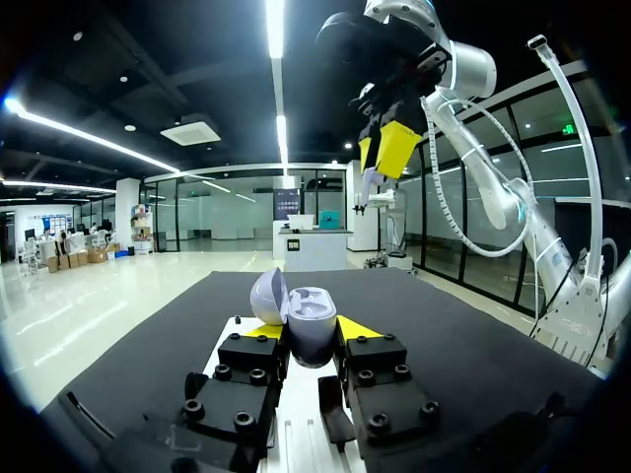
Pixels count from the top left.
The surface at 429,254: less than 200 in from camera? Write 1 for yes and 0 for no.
1
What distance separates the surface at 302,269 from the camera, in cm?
257 cm
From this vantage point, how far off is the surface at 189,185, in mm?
4732 mm
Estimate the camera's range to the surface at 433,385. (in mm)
162 mm
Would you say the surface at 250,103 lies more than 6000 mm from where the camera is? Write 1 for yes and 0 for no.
0
